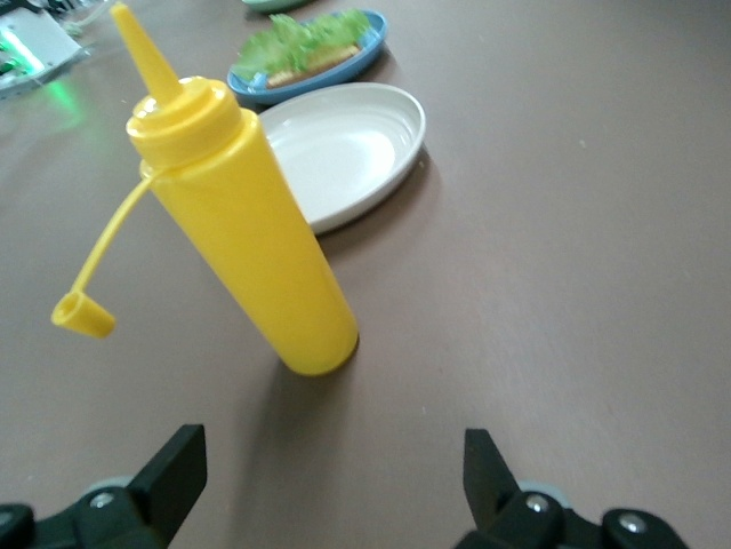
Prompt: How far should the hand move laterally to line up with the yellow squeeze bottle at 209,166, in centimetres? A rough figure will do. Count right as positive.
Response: -4

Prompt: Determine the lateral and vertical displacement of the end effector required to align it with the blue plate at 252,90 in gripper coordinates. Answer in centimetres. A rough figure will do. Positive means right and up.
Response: [-12, 23]

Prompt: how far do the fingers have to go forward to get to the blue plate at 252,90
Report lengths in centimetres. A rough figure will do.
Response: 37

